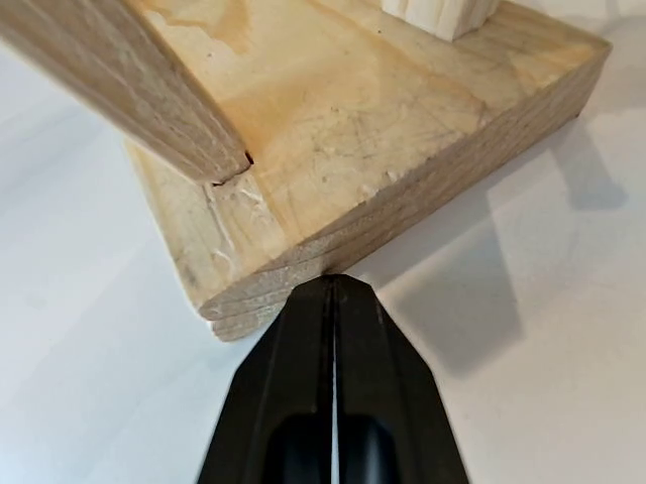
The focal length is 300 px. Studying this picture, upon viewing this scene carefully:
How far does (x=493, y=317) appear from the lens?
0.100 metres

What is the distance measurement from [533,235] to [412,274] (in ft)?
0.149

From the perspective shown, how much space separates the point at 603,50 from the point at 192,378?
0.587 ft

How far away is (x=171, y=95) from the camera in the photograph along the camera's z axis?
0.066 meters

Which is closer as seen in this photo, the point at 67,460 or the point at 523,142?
the point at 67,460

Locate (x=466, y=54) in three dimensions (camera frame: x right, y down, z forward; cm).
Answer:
(4.8, -7.3, 10.7)

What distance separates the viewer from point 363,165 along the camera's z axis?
86 mm

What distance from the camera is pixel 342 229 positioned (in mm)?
87

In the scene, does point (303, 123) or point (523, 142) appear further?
point (523, 142)

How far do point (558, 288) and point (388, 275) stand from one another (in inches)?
2.17

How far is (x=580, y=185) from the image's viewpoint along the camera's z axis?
0.379 feet

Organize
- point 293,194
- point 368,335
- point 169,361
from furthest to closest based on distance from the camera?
point 169,361 > point 293,194 > point 368,335

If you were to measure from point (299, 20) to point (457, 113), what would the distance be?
80mm

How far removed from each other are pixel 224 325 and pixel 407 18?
13.0 cm

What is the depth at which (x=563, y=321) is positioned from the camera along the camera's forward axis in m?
0.097

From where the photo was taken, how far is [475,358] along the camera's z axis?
3.78 inches

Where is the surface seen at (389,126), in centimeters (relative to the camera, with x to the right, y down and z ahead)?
(1.8, -4.2, 9.3)

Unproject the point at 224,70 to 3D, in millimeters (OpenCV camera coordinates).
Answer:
(-40, -73, 116)

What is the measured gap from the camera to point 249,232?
8.4cm

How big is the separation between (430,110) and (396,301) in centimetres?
6.2

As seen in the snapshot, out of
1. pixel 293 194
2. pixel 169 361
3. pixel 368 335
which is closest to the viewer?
pixel 368 335

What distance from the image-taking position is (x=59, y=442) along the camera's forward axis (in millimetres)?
100

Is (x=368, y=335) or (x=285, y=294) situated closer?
(x=368, y=335)
